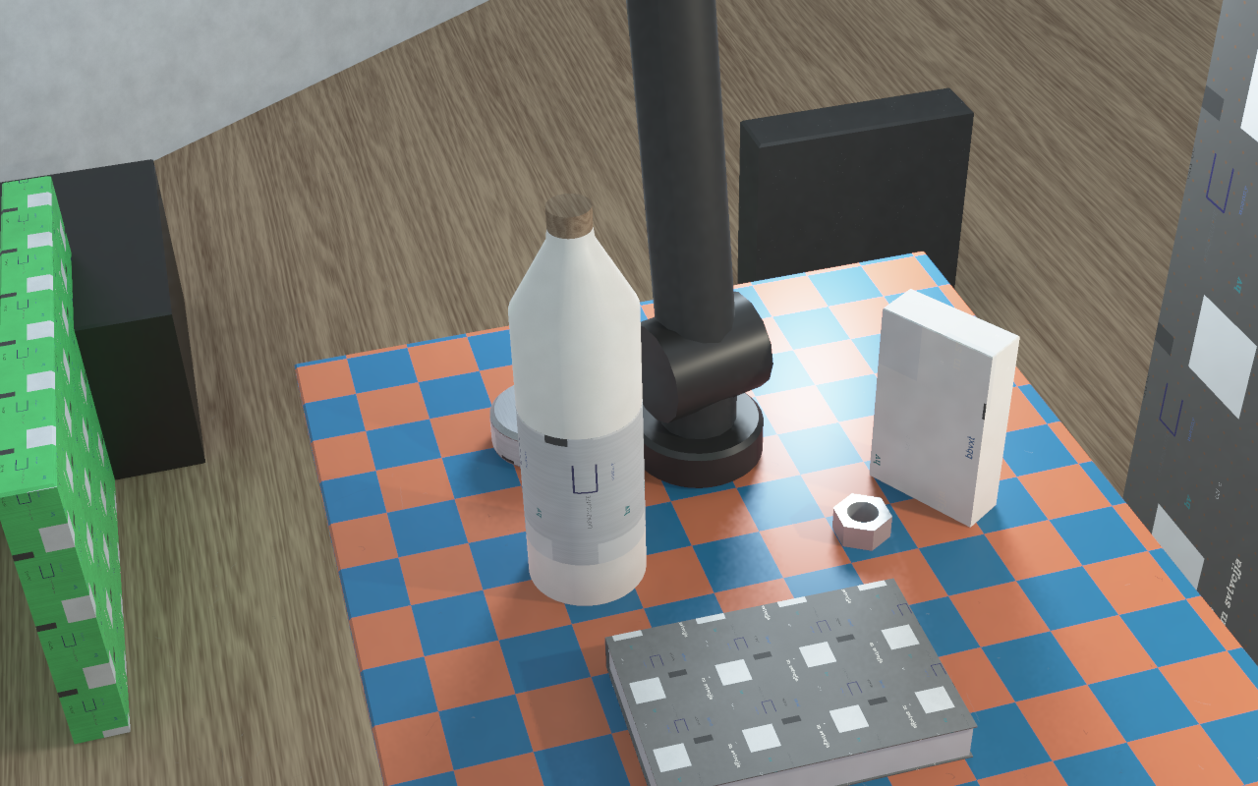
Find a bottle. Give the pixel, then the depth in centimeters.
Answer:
(579, 414), 111.6 centimeters

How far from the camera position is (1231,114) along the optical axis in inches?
61.24

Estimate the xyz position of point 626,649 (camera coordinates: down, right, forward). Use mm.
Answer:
(175, -2, 1145)

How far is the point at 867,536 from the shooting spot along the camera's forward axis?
1255 millimetres

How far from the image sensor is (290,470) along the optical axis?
9.221 ft

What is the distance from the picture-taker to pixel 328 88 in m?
3.929

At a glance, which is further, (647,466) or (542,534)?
(647,466)

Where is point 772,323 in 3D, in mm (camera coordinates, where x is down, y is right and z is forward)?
(-62, 129, 1504)

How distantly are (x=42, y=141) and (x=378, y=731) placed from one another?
2.630 meters

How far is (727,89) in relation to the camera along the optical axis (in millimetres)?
3876

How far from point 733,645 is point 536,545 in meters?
0.165

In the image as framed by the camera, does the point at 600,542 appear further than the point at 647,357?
No

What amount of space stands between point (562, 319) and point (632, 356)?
0.201 ft

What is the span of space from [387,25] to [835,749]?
128.84 inches

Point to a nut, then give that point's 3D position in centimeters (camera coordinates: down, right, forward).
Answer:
(865, 531), at (10.3, 17.6, 125.2)

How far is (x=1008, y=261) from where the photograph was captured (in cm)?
326.7

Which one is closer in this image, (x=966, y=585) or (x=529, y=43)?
(x=966, y=585)

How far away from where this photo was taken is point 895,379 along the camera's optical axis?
126.1cm

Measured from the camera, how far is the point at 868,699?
3.623 feet
